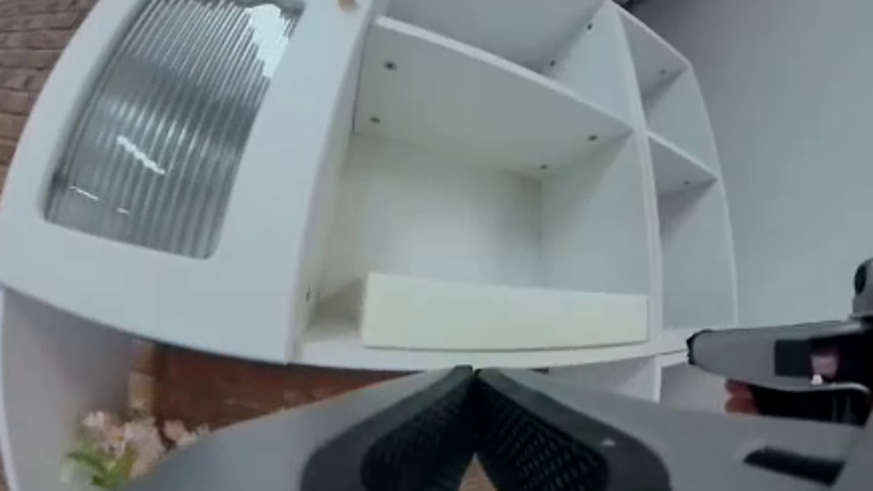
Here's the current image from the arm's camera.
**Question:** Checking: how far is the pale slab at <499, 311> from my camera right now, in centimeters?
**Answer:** About 26.1 cm from the camera.

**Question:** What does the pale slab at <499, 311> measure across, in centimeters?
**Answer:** That'd be about 5.9 cm.

